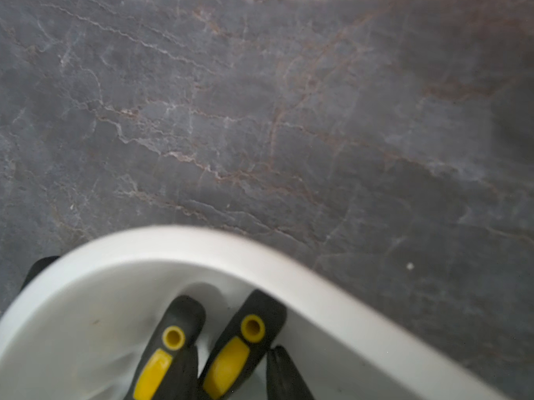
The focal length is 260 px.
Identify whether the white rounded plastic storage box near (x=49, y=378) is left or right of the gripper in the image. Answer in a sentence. From the hand's current position, the white rounded plastic storage box near (x=49, y=378) is to the left.
